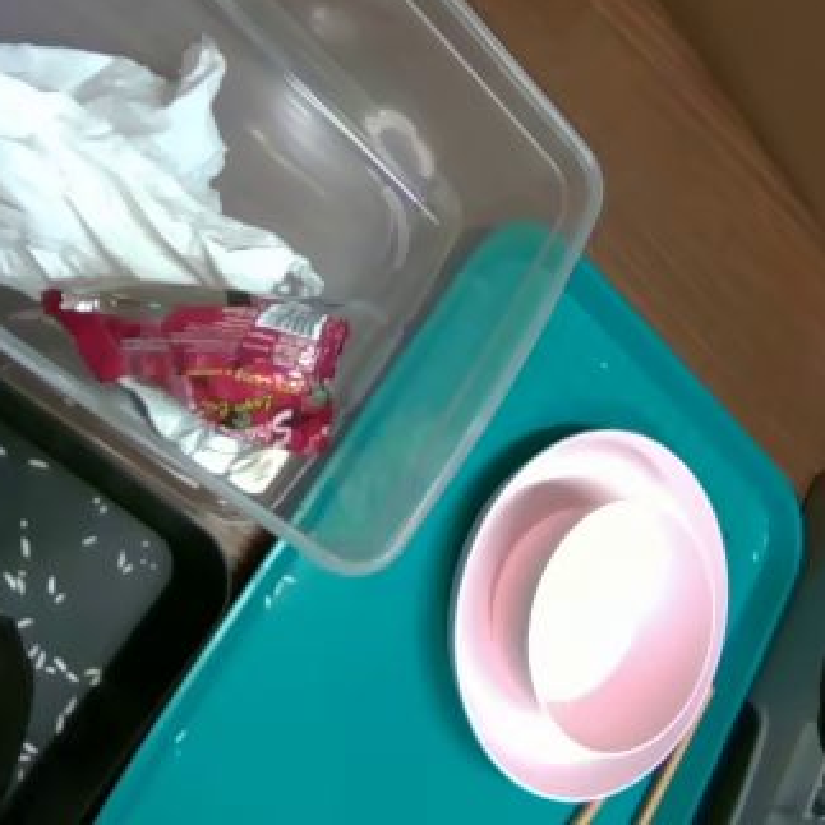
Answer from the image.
In which lateral direction, left or right, does the round pink plate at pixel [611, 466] sit relative to the gripper?

right

fingertips to the round pink plate, forward component along the gripper's axis only (inches)?

11.8 inches

